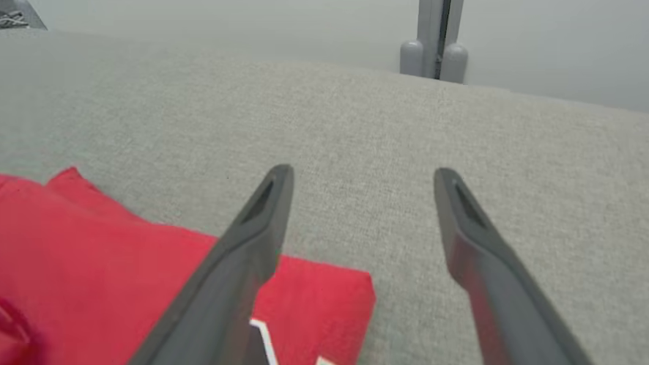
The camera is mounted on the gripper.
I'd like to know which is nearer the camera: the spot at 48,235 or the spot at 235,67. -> the spot at 48,235
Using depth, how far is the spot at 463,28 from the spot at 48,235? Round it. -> about 53 centimetres
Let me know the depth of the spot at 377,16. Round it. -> about 54 centimetres
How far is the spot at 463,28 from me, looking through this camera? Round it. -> about 50 centimetres
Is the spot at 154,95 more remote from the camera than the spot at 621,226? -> yes
